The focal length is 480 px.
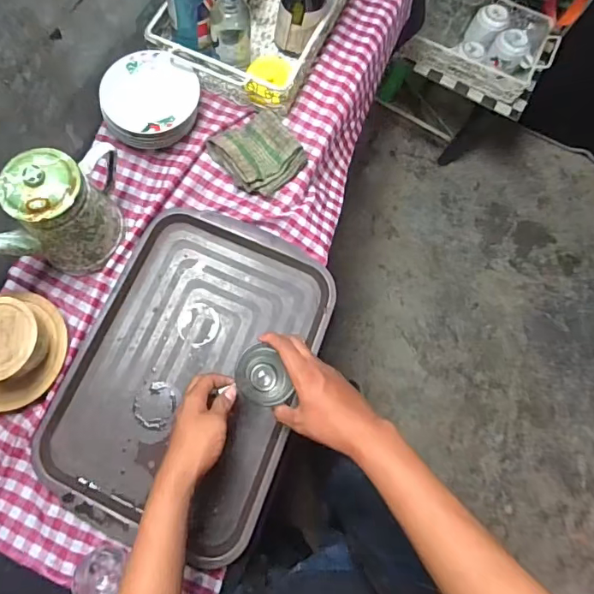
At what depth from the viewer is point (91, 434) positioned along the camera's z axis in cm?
65.4

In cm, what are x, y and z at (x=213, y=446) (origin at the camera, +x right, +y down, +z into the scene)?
(-9.1, 15.0, 52.8)

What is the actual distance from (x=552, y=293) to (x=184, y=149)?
1.357 metres

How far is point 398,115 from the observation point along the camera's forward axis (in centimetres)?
158.8

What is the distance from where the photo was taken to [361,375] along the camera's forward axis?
4.820 feet

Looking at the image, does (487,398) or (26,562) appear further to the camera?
(487,398)

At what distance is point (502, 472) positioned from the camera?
4.838 feet

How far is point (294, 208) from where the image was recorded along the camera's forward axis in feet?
2.424

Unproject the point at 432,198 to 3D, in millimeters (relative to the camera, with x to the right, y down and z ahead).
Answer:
(447, -343, 1644)

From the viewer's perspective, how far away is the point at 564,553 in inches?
57.45

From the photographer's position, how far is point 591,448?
1.536 metres

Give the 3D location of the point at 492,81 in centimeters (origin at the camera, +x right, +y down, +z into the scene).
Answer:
(49.7, -55.9, 122.0)

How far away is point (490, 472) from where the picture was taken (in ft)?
4.824

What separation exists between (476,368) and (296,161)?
1.021m

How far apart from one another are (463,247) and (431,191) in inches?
8.37

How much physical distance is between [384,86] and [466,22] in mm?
357

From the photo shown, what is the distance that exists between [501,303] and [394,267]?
336 millimetres

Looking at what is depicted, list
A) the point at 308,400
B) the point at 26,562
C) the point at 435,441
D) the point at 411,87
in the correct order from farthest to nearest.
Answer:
the point at 411,87, the point at 435,441, the point at 26,562, the point at 308,400

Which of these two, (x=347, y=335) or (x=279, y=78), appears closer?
(x=279, y=78)

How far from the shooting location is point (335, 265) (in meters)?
1.542

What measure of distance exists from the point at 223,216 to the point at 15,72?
351mm

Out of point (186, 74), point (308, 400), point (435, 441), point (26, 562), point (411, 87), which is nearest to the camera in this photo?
point (308, 400)
